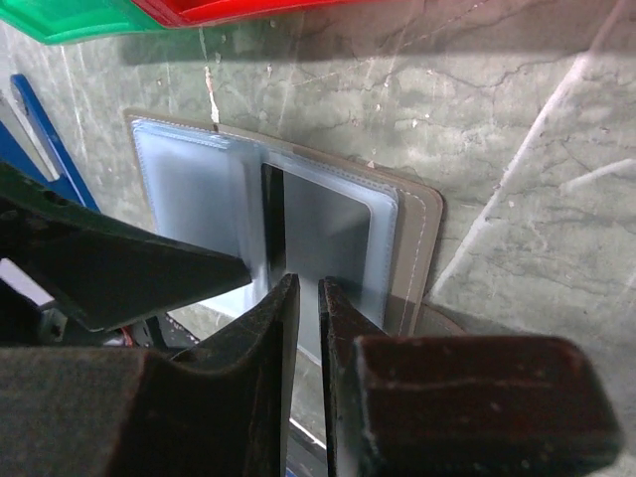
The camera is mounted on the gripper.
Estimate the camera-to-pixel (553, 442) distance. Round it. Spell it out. three centimetres
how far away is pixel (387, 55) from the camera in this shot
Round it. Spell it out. eleven centimetres
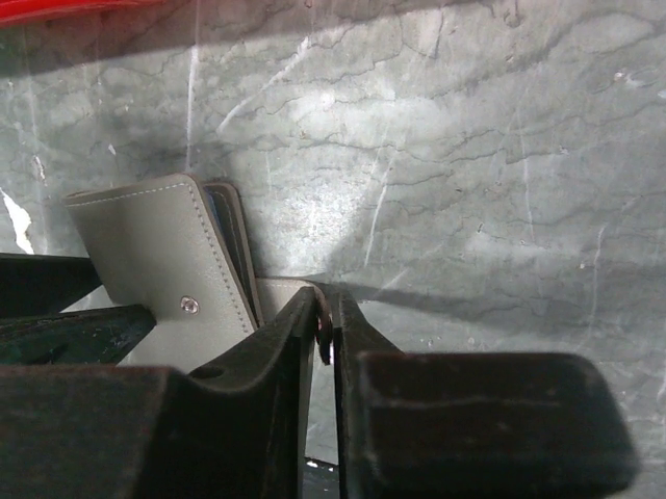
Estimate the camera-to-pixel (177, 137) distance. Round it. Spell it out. fifteen centimetres
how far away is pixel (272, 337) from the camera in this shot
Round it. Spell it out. ten centimetres
